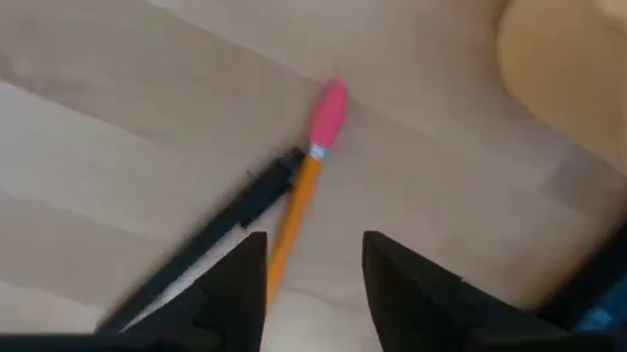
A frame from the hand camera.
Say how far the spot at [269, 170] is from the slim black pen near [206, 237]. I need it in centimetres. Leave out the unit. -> 4.3
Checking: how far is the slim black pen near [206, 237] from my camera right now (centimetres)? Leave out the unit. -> 17.1
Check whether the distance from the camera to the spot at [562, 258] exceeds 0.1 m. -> Yes
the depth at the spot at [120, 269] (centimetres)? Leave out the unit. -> 17.6
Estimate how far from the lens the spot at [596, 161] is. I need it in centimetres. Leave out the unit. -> 18.1
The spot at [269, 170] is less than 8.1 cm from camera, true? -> No
